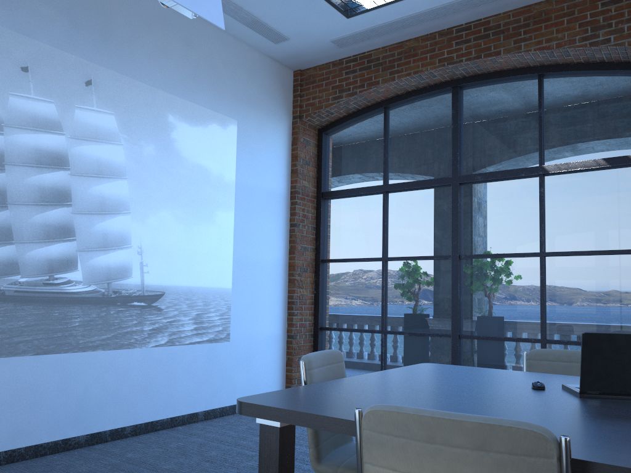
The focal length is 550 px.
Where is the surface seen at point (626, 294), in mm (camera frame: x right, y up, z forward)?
(2767, -324, 4860)

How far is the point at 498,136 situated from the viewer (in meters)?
5.64

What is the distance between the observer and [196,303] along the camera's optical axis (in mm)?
5325

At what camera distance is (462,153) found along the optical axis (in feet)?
19.2

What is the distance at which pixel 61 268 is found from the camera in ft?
13.9

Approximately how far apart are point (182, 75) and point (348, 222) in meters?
2.54

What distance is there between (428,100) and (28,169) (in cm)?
414

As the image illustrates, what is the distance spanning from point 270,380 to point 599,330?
340cm

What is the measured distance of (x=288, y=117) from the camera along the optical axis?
259 inches

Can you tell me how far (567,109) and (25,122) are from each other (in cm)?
476

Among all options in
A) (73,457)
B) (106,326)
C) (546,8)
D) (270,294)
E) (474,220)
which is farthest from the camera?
(270,294)

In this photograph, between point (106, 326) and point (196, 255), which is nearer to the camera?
point (106, 326)

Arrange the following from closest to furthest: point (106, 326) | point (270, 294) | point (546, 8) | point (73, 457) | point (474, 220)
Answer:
point (73, 457) < point (106, 326) < point (546, 8) < point (474, 220) < point (270, 294)

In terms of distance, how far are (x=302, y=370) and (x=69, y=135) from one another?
289cm

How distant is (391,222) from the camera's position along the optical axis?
20.6 feet

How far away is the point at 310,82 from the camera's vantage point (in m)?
6.56

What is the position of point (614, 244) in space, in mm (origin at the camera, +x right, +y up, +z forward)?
(2704, 122, 4945)

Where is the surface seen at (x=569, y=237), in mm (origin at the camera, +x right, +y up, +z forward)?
(2405, 198, 5167)

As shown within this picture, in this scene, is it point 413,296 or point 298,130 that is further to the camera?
point 298,130

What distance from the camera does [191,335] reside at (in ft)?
17.3

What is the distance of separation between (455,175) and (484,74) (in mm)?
1074

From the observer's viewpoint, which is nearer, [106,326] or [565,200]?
[106,326]

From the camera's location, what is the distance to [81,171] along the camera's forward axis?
4.38m
